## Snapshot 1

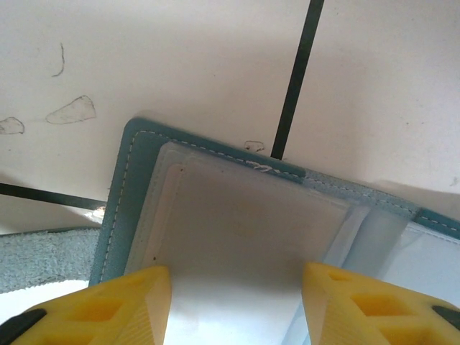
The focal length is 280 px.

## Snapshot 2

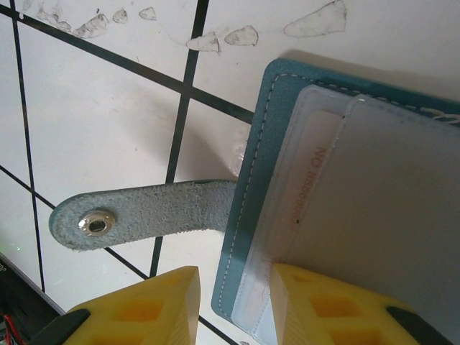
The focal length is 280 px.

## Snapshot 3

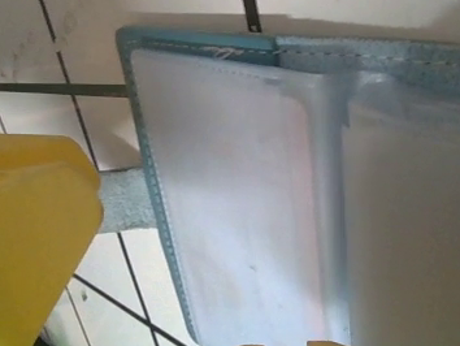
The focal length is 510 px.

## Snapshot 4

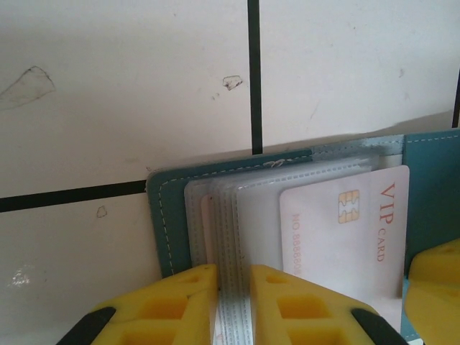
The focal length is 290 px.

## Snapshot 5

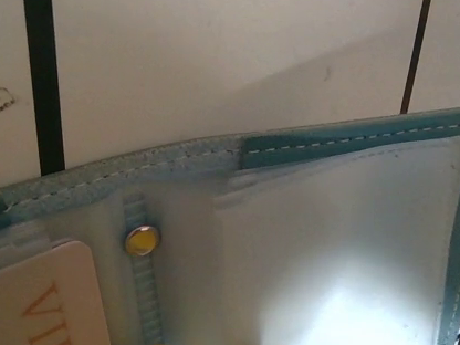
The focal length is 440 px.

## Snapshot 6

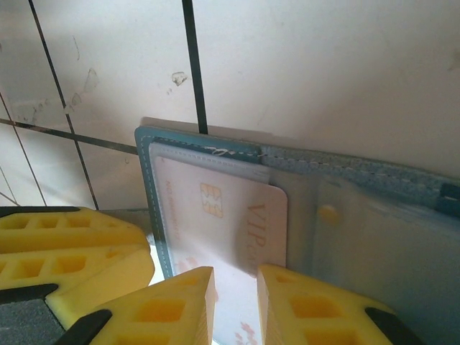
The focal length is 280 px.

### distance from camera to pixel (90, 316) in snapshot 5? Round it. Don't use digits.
seven centimetres

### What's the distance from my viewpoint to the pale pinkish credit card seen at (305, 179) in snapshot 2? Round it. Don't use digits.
eight centimetres

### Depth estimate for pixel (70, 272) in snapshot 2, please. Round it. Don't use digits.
nineteen centimetres

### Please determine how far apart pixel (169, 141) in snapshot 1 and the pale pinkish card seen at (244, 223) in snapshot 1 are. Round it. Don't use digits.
three centimetres

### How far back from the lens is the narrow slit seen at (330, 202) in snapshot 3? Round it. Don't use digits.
nine centimetres

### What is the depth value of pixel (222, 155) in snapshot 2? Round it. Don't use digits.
ten centimetres

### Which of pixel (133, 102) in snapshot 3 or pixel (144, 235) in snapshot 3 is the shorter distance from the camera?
pixel (133, 102) in snapshot 3

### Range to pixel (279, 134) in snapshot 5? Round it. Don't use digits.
nine centimetres

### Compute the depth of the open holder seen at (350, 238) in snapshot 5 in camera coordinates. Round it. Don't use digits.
ten centimetres

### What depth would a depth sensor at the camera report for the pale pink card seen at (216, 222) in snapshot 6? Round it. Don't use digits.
ten centimetres

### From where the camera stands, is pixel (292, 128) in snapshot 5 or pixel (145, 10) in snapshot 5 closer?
pixel (145, 10) in snapshot 5

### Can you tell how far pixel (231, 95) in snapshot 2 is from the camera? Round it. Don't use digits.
nine centimetres

